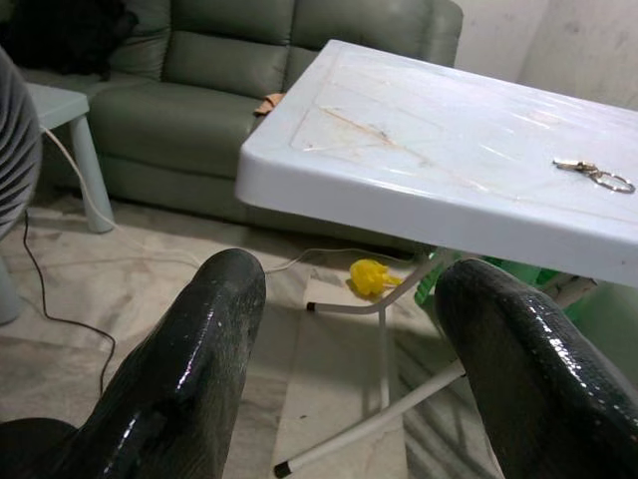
Question: I need to know: is the spot at <477, 274> nearer the camera than the spot at <117, 347> is?
Answer: Yep.

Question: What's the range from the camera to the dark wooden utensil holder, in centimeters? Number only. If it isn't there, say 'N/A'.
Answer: N/A

